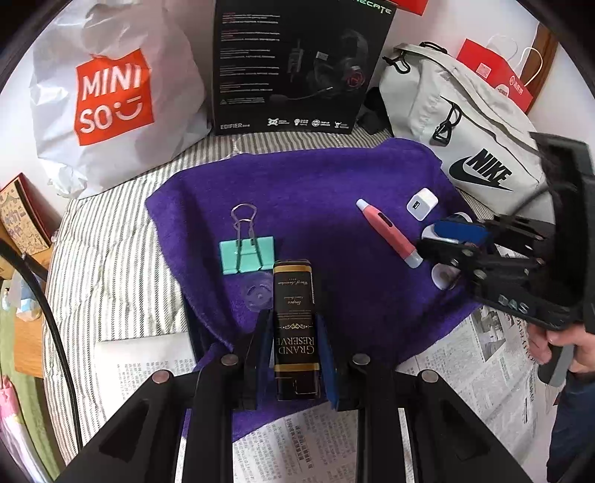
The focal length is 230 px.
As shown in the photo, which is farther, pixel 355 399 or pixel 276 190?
pixel 276 190

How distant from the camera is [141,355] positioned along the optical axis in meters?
0.137

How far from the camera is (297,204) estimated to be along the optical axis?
0.731 feet

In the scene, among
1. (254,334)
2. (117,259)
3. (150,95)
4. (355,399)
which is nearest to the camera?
(355,399)

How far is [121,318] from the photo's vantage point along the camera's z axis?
15.0cm

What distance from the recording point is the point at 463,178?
0.276 metres

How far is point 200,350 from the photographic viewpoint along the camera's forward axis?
0.123 metres

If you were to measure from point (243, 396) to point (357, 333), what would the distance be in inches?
4.93

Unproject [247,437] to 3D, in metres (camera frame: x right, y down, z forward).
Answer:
(-0.033, 0.130, 0.125)

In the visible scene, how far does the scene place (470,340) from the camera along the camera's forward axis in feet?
0.597

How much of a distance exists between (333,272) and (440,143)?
0.261 m

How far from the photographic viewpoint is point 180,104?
0.595ft

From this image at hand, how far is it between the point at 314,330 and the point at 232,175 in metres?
0.159

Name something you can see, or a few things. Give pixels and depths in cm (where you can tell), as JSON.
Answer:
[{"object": "teal binder clip", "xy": [247, 255], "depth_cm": 17.5}, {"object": "purple towel", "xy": [335, 175], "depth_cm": 24.1}, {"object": "black headset box", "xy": [298, 67], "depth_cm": 20.5}, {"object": "grey Nike bag", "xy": [465, 141], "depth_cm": 23.1}, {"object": "white shopping bag", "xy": [112, 93]}, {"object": "clear plastic disc", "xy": [257, 294]}]

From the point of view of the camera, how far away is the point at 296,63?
20.0 cm

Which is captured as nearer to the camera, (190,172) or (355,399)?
(355,399)

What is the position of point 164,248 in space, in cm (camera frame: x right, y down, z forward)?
(-9.6, -0.8, 14.9)
